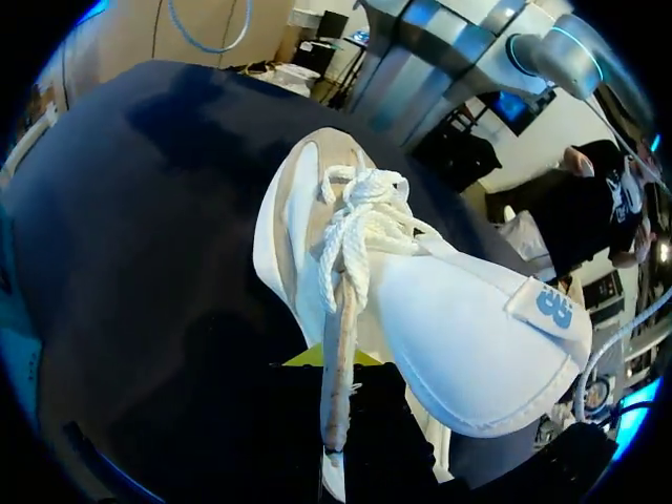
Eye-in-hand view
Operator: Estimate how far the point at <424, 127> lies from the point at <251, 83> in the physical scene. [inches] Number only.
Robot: 23.7
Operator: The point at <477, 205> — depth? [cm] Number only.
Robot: 214.9
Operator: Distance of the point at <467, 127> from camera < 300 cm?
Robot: yep
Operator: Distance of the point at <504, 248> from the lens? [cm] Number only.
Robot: 44.9
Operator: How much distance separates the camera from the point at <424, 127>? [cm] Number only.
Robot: 66.1
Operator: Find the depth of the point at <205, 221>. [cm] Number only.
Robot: 21.3
